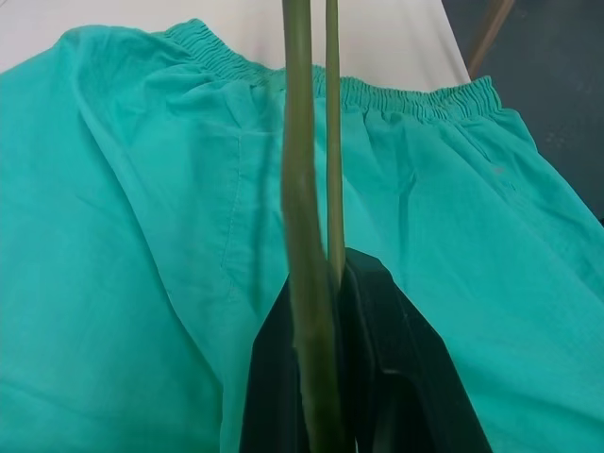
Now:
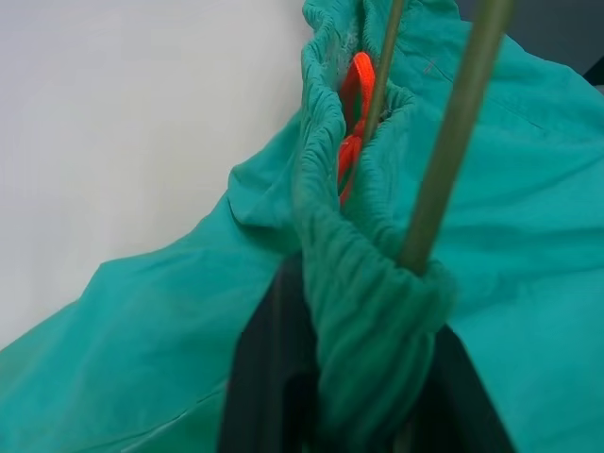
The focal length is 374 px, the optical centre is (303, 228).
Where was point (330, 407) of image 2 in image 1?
moved
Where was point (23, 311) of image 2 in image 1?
out of view
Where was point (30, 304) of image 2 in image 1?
out of view
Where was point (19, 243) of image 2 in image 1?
out of view
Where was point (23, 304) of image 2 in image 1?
out of view
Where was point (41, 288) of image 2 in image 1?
out of view
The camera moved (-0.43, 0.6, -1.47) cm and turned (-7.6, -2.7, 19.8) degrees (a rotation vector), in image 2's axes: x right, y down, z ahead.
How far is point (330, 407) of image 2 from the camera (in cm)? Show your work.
Match in image 1: it moved, so can't triangulate
Estimated depth ≈ 5.9 cm
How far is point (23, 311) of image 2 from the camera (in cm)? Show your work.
Match in image 1: out of view, so can't triangulate
Estimated depth ≈ 18.7 cm
